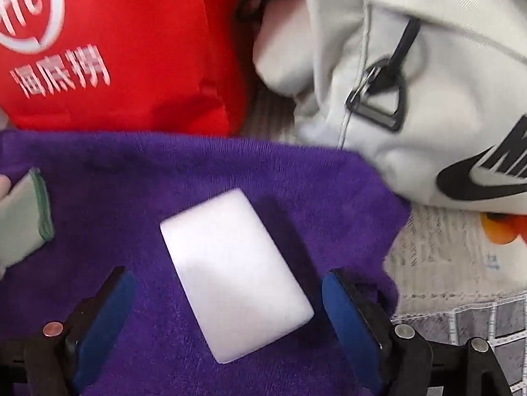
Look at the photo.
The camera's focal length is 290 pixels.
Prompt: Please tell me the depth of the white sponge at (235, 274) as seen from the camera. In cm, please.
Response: 13.3 centimetres.

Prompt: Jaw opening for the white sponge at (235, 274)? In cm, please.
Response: 4.9 centimetres.

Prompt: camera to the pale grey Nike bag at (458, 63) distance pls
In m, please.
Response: 0.096 metres.

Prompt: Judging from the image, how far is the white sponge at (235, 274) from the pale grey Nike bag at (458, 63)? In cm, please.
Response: 15.2 centimetres.

